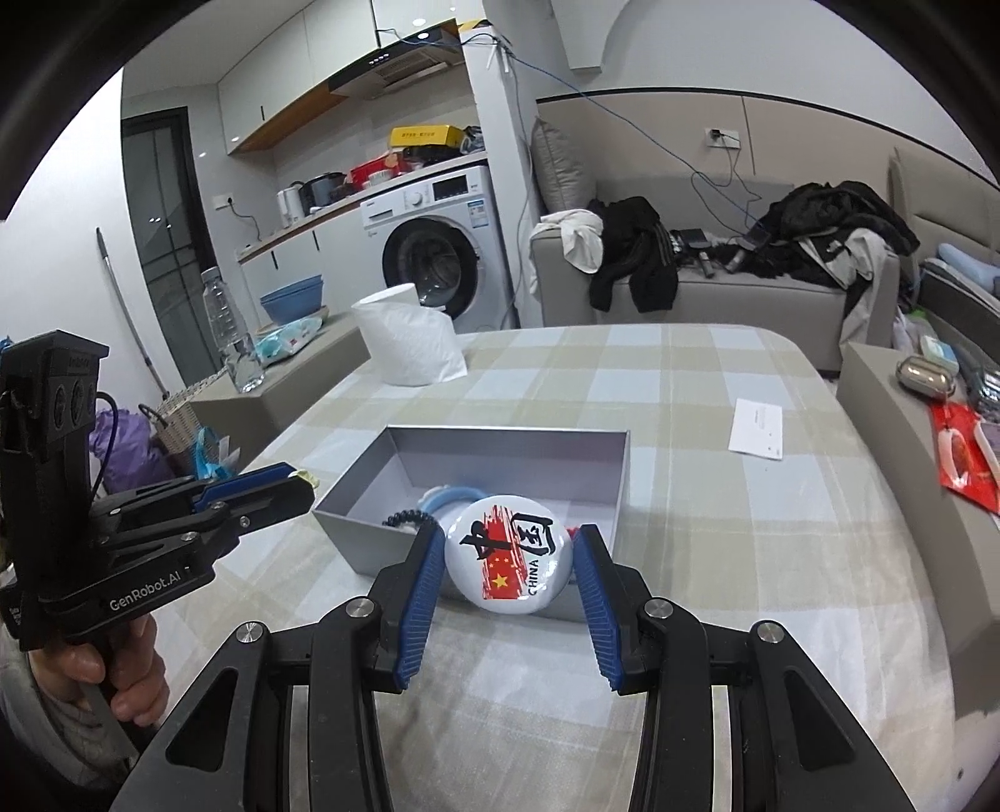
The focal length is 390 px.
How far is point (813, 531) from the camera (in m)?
0.195
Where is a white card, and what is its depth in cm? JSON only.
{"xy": [755, 435], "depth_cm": 28.8}
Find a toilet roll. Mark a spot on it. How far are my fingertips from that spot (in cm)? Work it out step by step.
Where the fingertips would meet: at (515, 540), depth: about 12.9 cm
Toilet roll: at (411, 342), depth: about 48.4 cm
Ahead = object depth - fingertip depth = 48.4 - 12.9 = 35.5 cm
Right of the fingertips: about -13.3 cm
Down from the fingertips: about -15.7 cm
Straight-line distance = sqrt(ahead^2 + right^2 + down^2) = sqrt(35.5^2 + (-13.3)^2 + (-15.7)^2) = 41.0 cm
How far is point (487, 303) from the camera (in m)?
1.492
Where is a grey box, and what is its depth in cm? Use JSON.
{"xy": [574, 472], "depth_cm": 25.3}
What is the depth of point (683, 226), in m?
1.414
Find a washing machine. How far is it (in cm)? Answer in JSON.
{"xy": [432, 232], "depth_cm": 134.1}
